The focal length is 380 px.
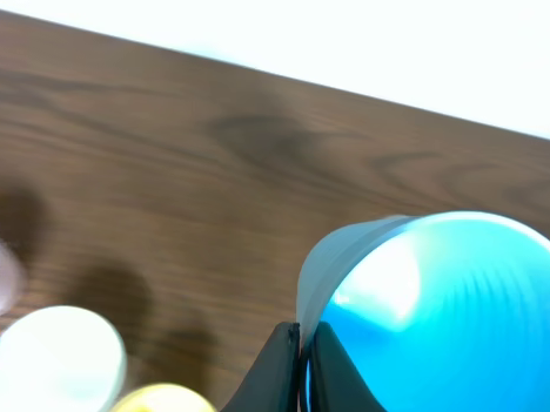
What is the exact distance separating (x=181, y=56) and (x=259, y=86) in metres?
0.098

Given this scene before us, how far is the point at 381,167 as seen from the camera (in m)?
0.459

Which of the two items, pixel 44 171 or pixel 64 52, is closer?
pixel 44 171

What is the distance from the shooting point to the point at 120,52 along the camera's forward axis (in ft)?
1.465

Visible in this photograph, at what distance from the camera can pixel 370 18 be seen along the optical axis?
14.77 inches

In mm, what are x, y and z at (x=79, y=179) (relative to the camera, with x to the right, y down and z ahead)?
(-191, -26, 382)

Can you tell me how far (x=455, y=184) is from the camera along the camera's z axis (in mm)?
474

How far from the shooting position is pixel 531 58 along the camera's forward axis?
387 millimetres

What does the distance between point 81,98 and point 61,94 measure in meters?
0.020

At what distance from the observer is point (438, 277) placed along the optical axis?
0.447 feet

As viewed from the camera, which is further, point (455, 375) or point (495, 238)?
point (455, 375)

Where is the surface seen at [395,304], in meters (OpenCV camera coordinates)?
(0.047, 0.039, 0.148)

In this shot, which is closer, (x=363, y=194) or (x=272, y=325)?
(x=272, y=325)

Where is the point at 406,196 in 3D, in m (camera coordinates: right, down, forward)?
(0.158, -0.011, 0.451)

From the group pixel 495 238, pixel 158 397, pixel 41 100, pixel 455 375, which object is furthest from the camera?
pixel 41 100

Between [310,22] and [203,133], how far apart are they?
163mm

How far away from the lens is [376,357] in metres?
0.143

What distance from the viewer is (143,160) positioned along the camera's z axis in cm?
40.2

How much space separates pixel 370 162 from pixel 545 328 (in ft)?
1.198

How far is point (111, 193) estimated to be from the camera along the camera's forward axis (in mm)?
383

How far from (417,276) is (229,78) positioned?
1.260 ft

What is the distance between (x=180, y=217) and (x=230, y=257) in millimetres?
65

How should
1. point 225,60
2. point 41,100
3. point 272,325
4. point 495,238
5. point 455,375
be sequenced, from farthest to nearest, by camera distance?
point 225,60 → point 41,100 → point 272,325 → point 455,375 → point 495,238
